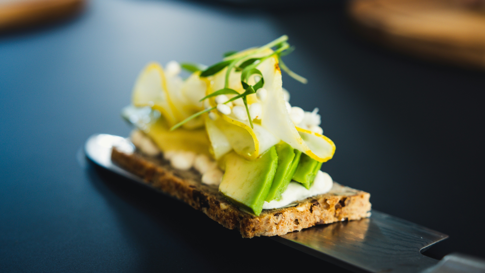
Q1. Quick one: depth of the toasted bread crust (inches)? Answer in a sentence.
A1. The depth of the toasted bread crust is 6.8in.

Q2. Distance from camera to the open-faced sandwich: does it exceed 10in? (Y/N)
A2. N

Q3. How far back from the lens is the sliced avocado wedge near (249, 180) (inches)? Answer in a sentence.
A3. The camera sees the sliced avocado wedge near (249, 180) at a depth of 6.9in.

Q4. As seen in the photo, which lies farther from the camera: pixel (101, 161) or the green micro green sprig near (245, 72)? Answer in a sentence.
A4. When pixel (101, 161) and the green micro green sprig near (245, 72) are compared by camera distance, the farther is pixel (101, 161).

Q5. How far apart, point to point, are pixel (99, 163) and the green micro green sprig near (245, 72) (inches)? Answer in a sentence.
A5. The vector from pixel (99, 163) to the green micro green sprig near (245, 72) has a length of 3.0in.

Q6. What's the depth of the thin green herb leaf near (261, 48) in this frame (inches)? Answer in a sentence.
A6. The camera depth at the thin green herb leaf near (261, 48) is 7.8in.

Q7. Can you tell how much farther the camera is from pixel (465, 137) than from pixel (99, 163) (inches)? Answer in a sentence.
A7. The depth of pixel (465, 137) minus the depth of pixel (99, 163) comes out to 1.6in.

